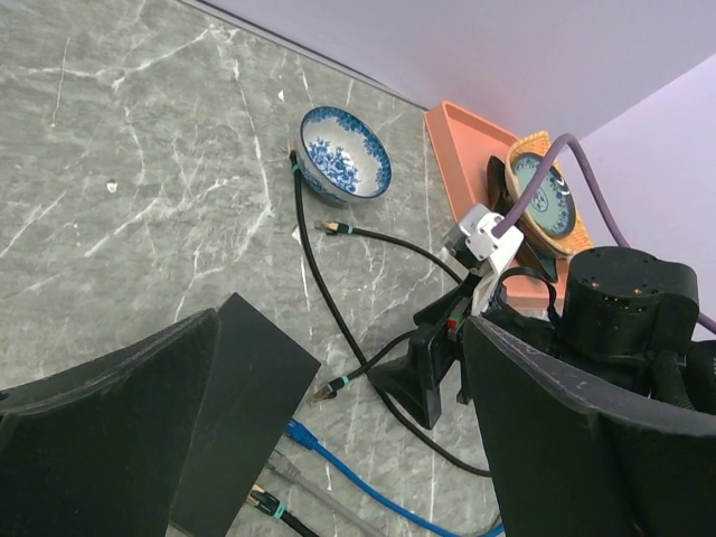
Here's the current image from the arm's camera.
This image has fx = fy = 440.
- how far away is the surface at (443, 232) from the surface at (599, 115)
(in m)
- ~0.460m
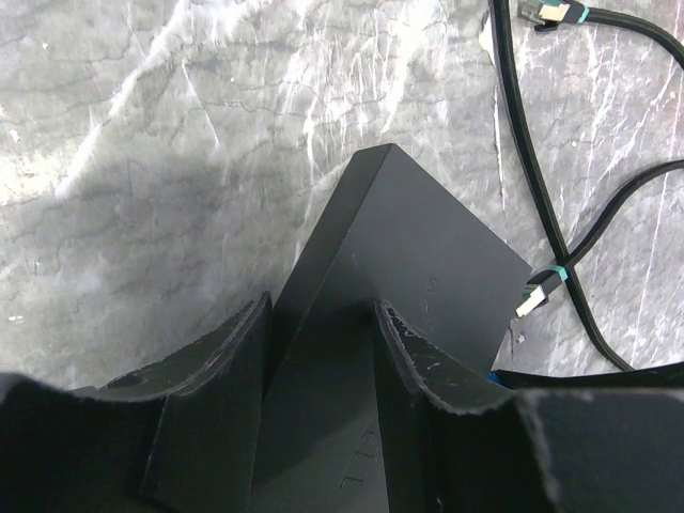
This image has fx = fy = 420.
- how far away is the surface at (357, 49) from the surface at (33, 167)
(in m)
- ~0.121m
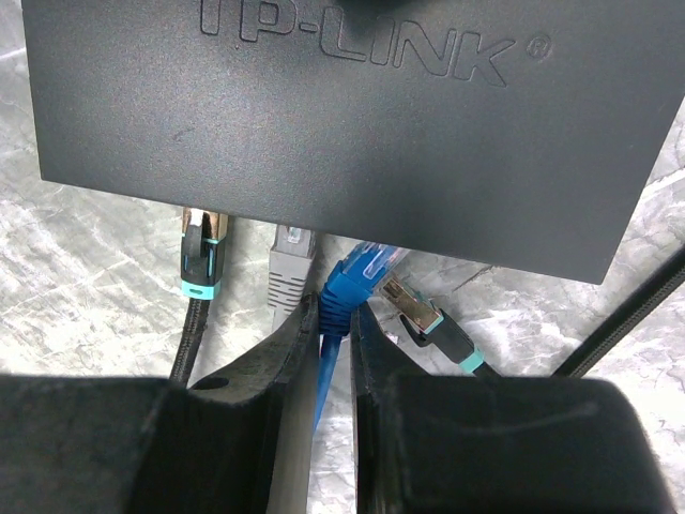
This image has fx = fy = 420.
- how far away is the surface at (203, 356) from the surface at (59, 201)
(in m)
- ~0.075m
